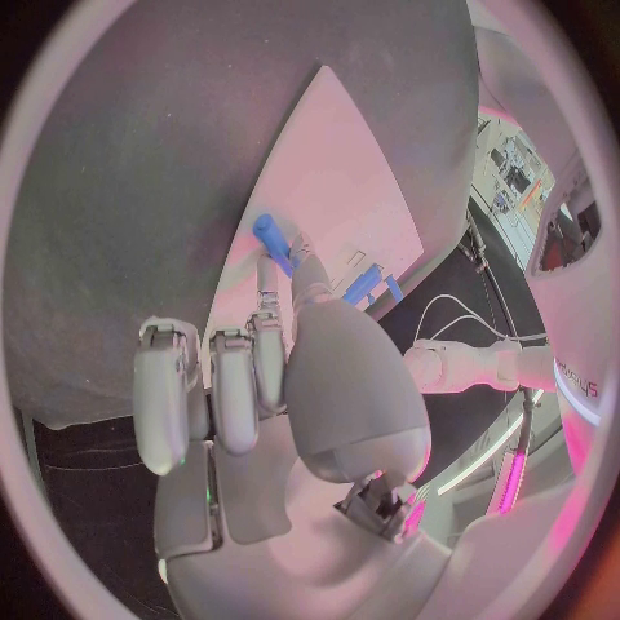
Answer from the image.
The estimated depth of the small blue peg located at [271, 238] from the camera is 112 mm.
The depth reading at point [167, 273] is 101 mm.
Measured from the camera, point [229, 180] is 83 mm away.
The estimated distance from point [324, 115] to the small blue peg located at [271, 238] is 70 mm.
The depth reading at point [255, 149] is 77 mm.
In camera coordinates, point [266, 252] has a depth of 131 mm.
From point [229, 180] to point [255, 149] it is 20 mm.
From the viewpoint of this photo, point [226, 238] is 110 mm away.
